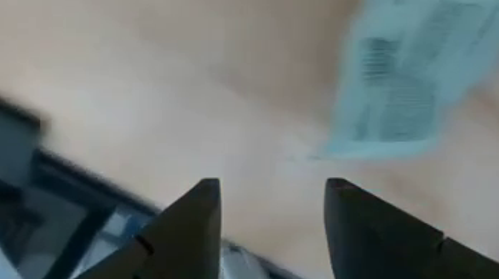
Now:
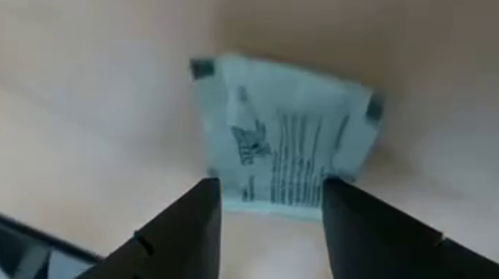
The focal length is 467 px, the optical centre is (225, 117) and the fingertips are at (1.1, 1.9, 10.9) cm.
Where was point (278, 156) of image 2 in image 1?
[402, 77]
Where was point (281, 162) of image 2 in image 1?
[401, 86]
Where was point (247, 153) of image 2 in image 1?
[373, 73]
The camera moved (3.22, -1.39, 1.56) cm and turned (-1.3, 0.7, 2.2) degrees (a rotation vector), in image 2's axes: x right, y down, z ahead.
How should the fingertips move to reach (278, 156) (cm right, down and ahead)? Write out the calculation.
In image 1: (402, 77)
Lens distortion: small
Without the rotation = (402, 77) rotated by (1.3, -0.7, -2.2) degrees = (394, 60)
Shift in x = 394 - 278 = 116 px
Pixels from centre = 394 - 225 = 169 px
Depth = (focal length · move right - pixels from centre · move ahead) / shift = (467 · 3.22 - 169 · 1.56) / 116 = (1503.74 - 263.64) / 116 = 1240.1 / 116 = 10.7 cm
Right of the camera = (x - centre x) · depth / focal length = (278 - 225) · 10.7 / 467 = 1.2 cm
Down from the camera = (y - centre y) · depth / focal length = (156 - 117) · 10.7 / 467 = 0.9 cm
From the fingertips = (right, down, depth) - fingertips = (1.2, 0.9, 10.7) - (1.1, 1.9, 10.9) = (0.1, -1.0, -0.2) cm
Is that point where the fingertips would close? yes
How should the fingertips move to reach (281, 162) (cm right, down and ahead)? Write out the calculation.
In image 1: (401, 86)
Lens distortion: small
Without the rotation = (401, 86) rotated by (1.3, -0.7, -2.2) degrees = (393, 69)
Shift in x = 393 - 281 = 112 px
Pixels from centre = 393 - 225 = 168 px
Depth = (focal length · move right - pixels from centre · move ahead) / shift = (467 · 3.22 - 168 · 1.56) / 112 = (1503.74 - 262.08) / 112 = 1241.66 / 112 = 11.1 cm
Right of the camera = (x - centre x) · depth / focal length = (281 - 225) · 11.1 / 467 = 1.3 cm
Down from the camera = (y - centre y) · depth / focal length = (162 - 117) · 11.1 / 467 = 1.1 cm
From the fingertips = (right, down, depth) - fingertips = (1.3, 1.1, 11.1) - (1.1, 1.9, 10.9) = (0.2, -0.8, 0.2) cm
Is that point where the fingertips would close? yes
